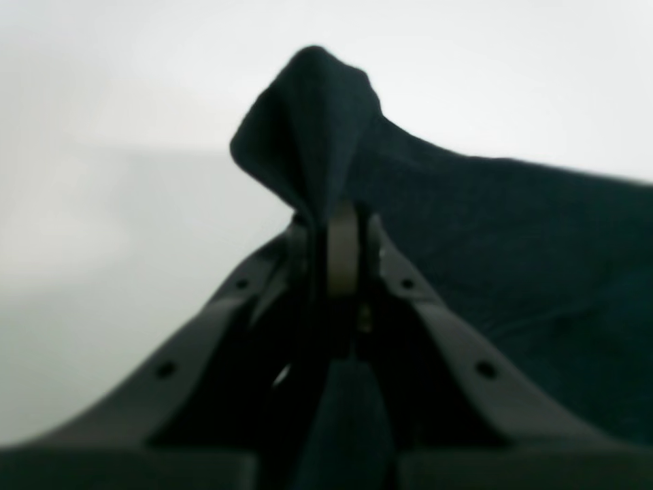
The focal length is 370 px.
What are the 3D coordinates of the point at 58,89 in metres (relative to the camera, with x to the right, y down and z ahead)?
(-0.150, -0.087, 0.208)

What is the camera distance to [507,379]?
6.1 cm

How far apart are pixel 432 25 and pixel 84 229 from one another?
9.05 inches

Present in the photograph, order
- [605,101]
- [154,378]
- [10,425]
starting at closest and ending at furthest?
[154,378] → [10,425] → [605,101]

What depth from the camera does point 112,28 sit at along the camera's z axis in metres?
0.23

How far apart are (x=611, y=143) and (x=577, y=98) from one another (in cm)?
3.3

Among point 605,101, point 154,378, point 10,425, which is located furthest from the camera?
point 605,101

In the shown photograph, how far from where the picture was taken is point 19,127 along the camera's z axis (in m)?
0.20

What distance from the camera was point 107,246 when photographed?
0.17m

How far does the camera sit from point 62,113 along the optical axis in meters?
0.20

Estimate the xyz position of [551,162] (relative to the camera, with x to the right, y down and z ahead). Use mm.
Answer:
(116, -43, 189)

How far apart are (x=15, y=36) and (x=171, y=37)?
3.71 inches

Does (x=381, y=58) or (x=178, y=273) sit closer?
(x=178, y=273)

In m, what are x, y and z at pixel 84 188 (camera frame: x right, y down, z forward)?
(-0.119, -0.028, 0.182)

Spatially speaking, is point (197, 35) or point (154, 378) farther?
point (197, 35)

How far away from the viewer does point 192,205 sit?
18.0 centimetres

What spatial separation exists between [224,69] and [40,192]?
4.59 inches

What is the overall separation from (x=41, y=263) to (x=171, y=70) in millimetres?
125

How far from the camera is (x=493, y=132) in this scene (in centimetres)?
19.6

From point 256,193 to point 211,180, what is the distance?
24 mm

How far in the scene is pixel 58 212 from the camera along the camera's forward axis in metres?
0.18

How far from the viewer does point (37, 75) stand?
0.694 ft
